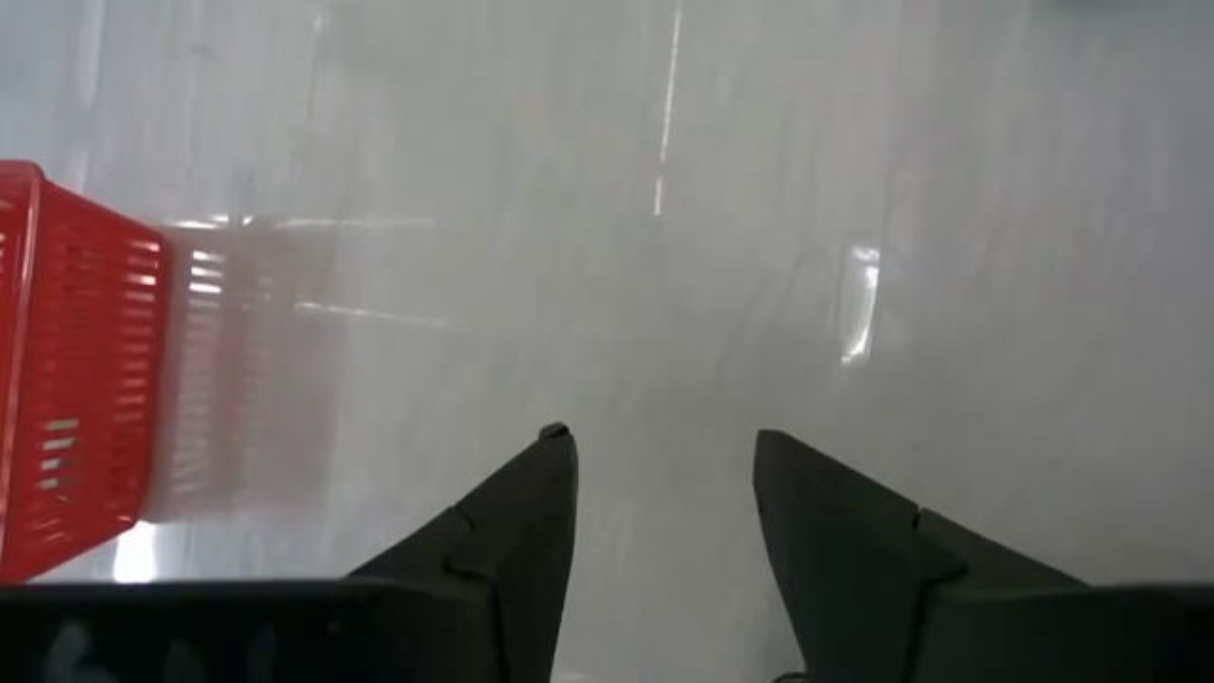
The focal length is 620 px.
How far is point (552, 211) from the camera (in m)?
0.220
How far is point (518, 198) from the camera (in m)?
0.223
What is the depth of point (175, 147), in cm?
26.4
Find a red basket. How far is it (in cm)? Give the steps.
Pixel: (82, 257)
Edge pixels: (85, 200), (85, 549)
Size in pixels = 549 - 200 = 349 px
True size ≈ 13.3 cm
Distance from the camera = focal length · true size / size in pixels = 620 · 13.3 / 349 = 23.6 cm
